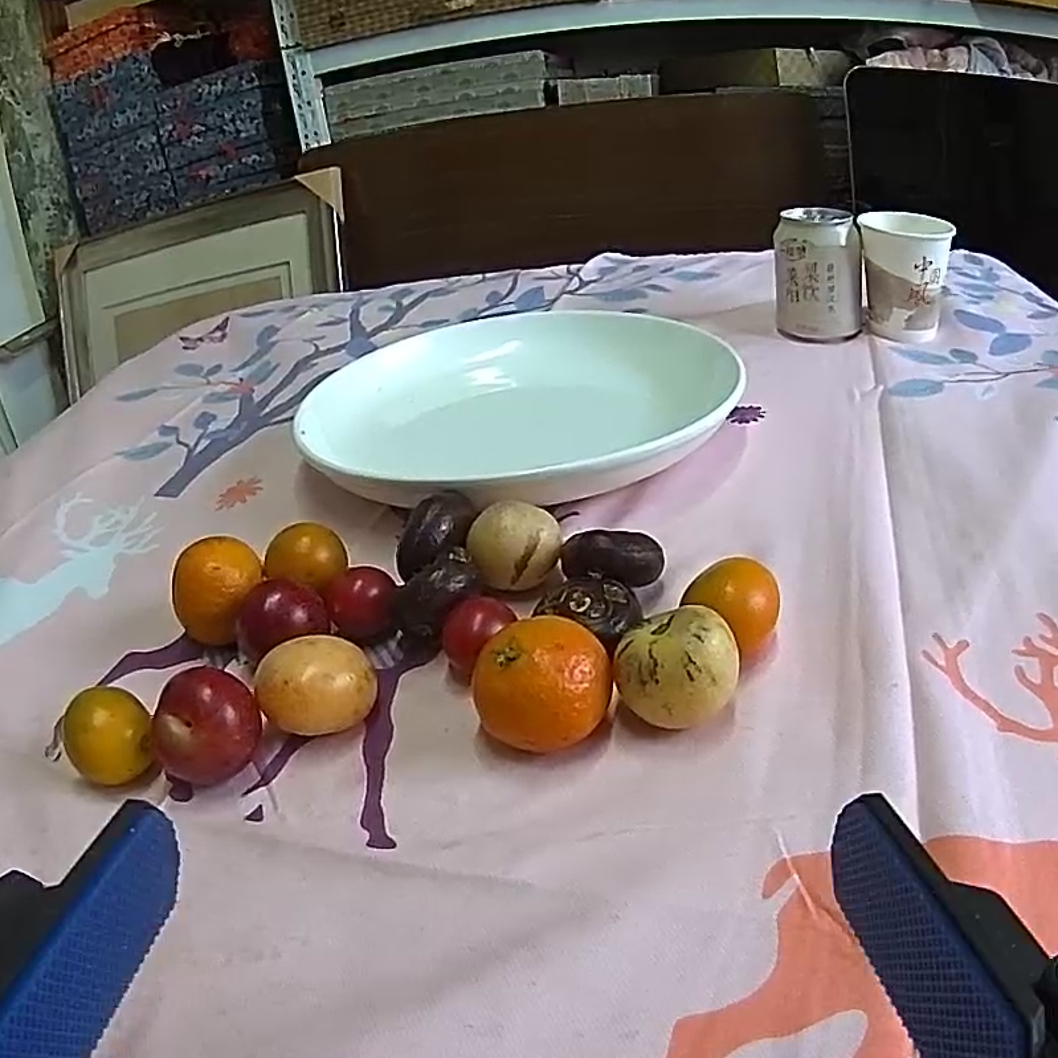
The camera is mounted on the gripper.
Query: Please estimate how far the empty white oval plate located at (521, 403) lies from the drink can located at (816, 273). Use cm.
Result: 23.2 cm
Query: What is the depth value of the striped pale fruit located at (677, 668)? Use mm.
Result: 249 mm
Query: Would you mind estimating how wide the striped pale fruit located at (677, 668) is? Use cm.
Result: 4.2 cm
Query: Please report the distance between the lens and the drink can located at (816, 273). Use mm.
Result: 513 mm
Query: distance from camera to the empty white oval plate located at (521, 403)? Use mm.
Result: 499 mm
